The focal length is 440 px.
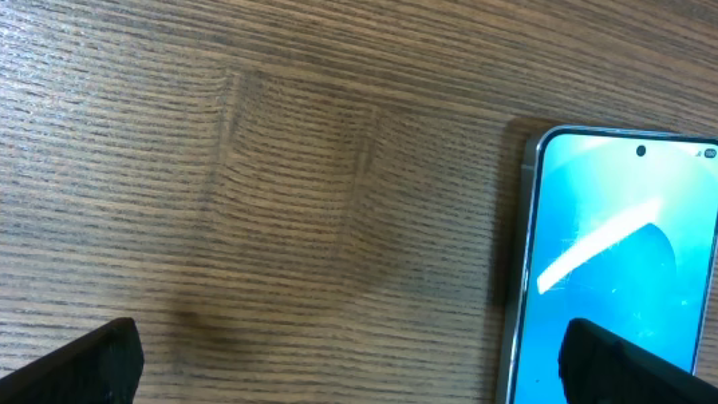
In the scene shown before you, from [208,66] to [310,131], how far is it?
3.0cm

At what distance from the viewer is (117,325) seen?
0.288 ft

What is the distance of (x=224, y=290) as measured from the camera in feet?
0.379

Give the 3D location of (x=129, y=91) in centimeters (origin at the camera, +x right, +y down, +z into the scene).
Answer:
(-5.5, -2.7, 10.3)

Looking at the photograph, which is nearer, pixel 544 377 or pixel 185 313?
pixel 185 313

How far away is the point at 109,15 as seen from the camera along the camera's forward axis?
0.327ft

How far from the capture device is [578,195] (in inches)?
5.06

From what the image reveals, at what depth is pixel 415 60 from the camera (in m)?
0.118

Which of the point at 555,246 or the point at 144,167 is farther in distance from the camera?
the point at 555,246

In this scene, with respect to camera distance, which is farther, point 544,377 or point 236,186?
point 544,377

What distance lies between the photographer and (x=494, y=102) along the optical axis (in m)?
0.126

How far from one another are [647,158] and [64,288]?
0.166 meters

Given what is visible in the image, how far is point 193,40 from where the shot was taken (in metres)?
0.105

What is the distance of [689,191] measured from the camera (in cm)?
13.7

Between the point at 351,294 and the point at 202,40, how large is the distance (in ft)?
0.255

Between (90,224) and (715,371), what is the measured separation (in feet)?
0.703

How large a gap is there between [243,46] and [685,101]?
141mm

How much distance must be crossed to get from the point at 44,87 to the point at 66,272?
0.044 metres

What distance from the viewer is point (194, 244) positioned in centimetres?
11.2

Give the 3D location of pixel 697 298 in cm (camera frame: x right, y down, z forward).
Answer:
(11.2, 3.2, 14.4)

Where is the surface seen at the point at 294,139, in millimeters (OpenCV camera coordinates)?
(-17, -16, 114)
